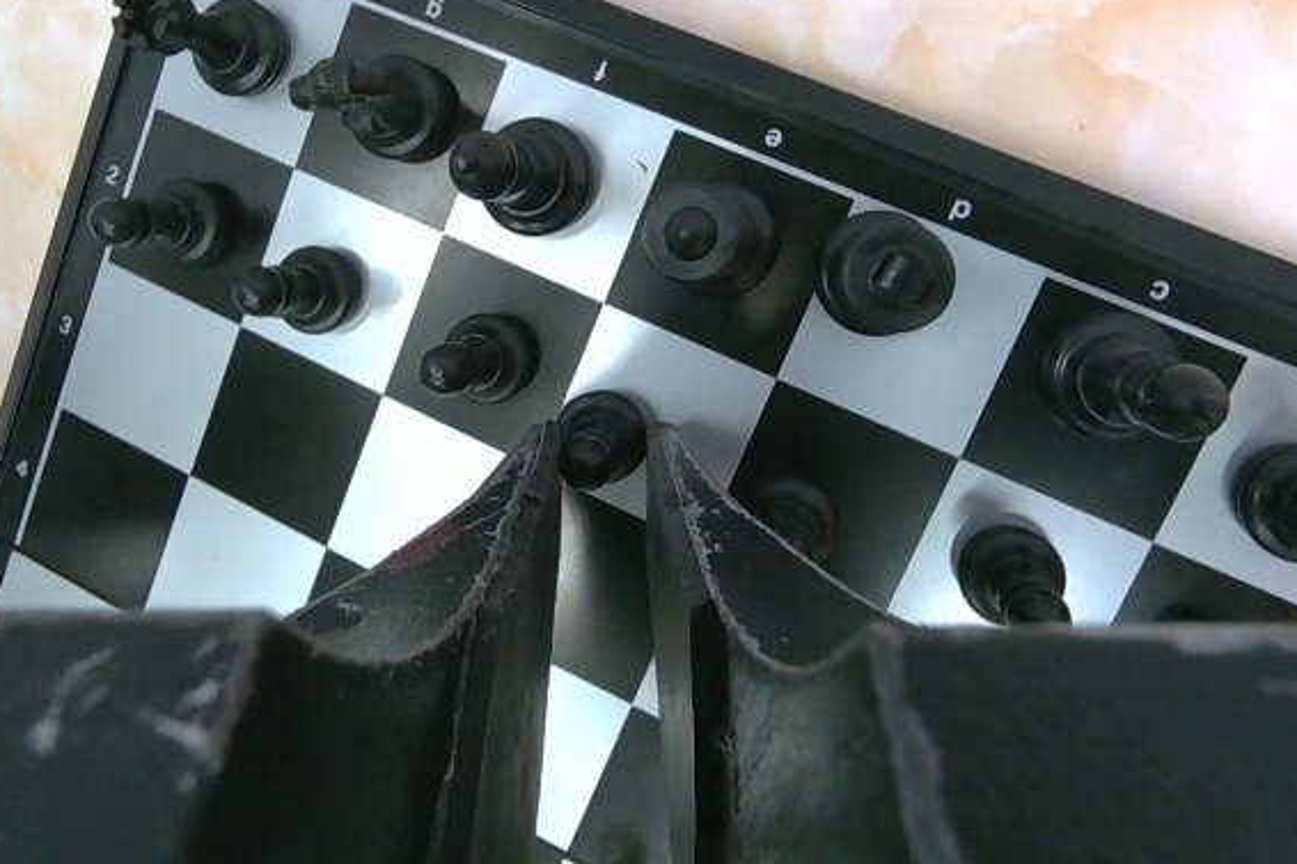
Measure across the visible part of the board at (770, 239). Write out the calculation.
Real size ≈ 20.9 cm
Endpoints: (56, 229), (1246, 247)
Apparent size = √((1246 - 56)² + (247 - 229)²) = 1190 px
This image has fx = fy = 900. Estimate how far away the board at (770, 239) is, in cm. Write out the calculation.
Distance = focal length × real size / apparent size = 900 × 20.9 / 1190 = 15.8 cm
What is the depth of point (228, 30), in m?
0.152
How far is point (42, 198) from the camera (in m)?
0.195
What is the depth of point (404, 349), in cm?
16.2
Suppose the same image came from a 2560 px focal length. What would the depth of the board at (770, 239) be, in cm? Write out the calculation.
Distance = focal length × real size / apparent size = 2560 × 20.9 / 1190 = 45.0 cm
